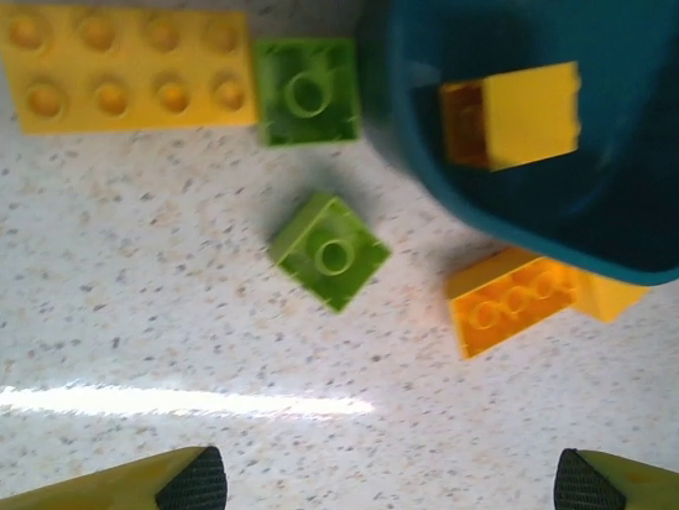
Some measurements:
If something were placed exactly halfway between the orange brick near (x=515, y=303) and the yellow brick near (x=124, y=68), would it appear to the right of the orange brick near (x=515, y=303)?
No.
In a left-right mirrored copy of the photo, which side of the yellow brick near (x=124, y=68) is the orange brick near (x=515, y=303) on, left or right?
Left.
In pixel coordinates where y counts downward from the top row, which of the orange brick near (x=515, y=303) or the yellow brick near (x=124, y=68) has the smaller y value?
The yellow brick.
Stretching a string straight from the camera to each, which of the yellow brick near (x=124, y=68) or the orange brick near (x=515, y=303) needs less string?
The yellow brick.
